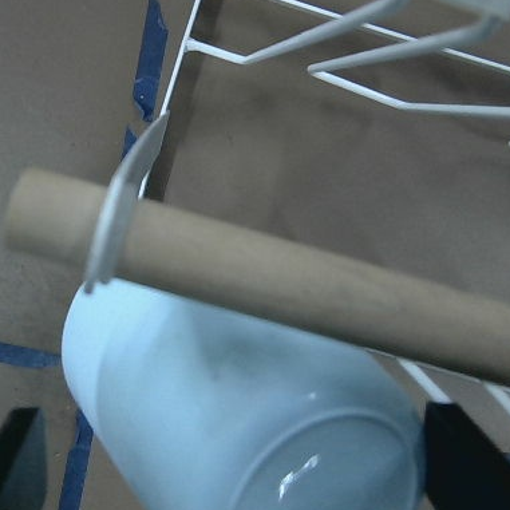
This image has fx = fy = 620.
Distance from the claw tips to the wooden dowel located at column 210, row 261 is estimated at 3.3 inches.
